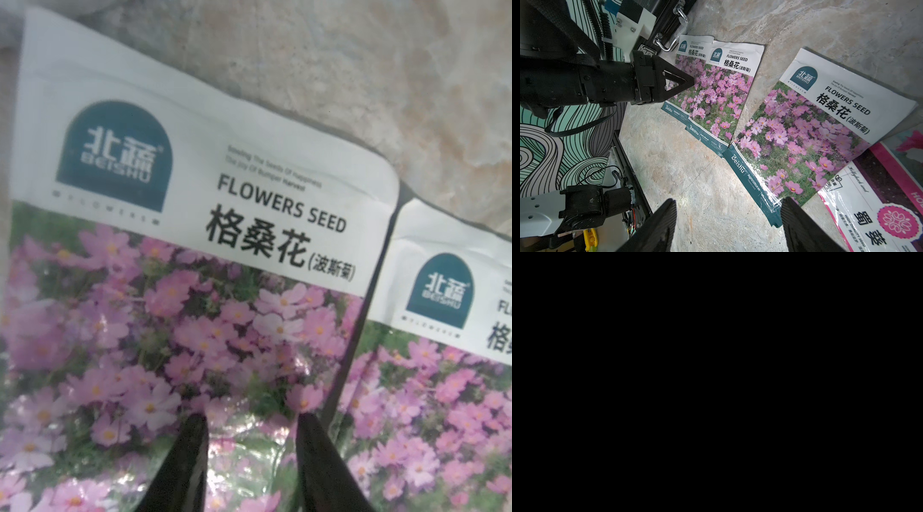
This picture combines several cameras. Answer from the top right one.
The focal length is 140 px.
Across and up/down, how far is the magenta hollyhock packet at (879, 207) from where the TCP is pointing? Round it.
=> right 13 cm and down 3 cm
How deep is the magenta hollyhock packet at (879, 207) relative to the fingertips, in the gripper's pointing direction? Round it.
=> approximately 2 cm
